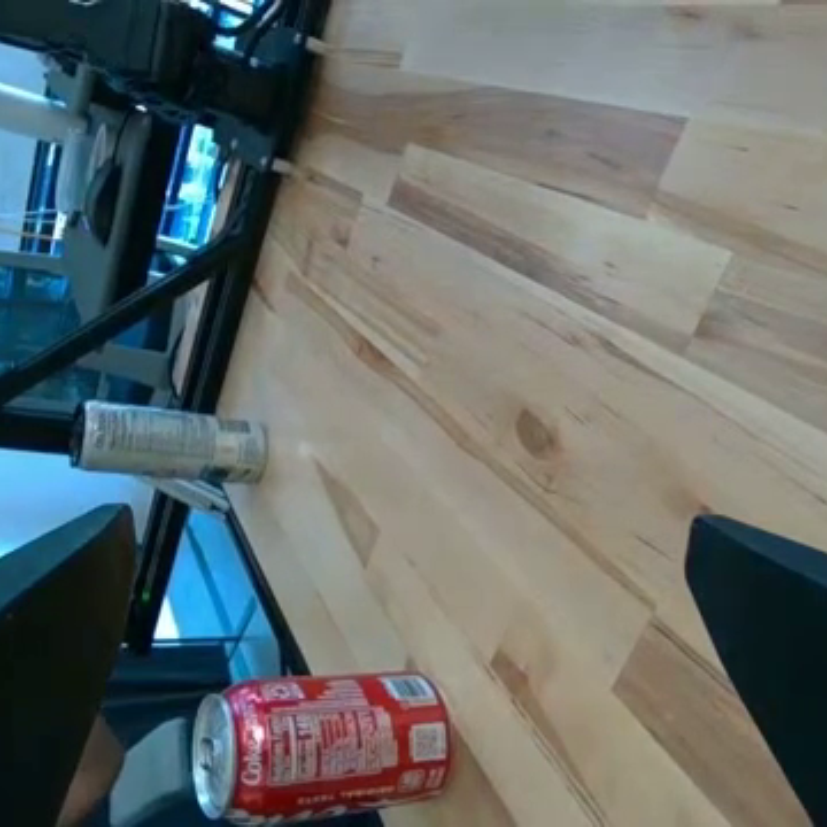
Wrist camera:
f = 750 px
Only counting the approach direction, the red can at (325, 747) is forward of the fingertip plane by 0.176 m.
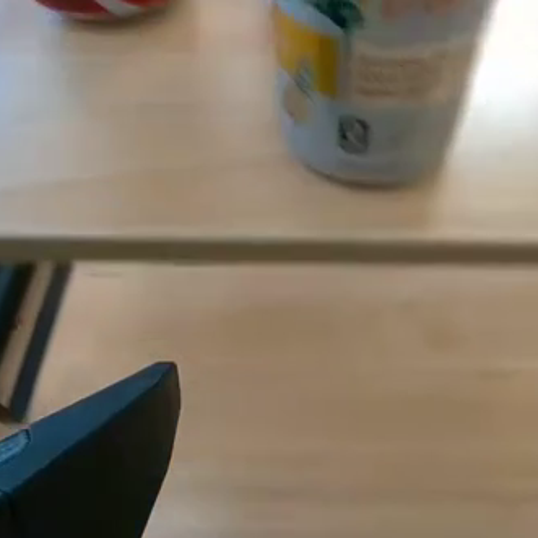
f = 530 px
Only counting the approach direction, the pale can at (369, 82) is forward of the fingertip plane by 0.038 m.
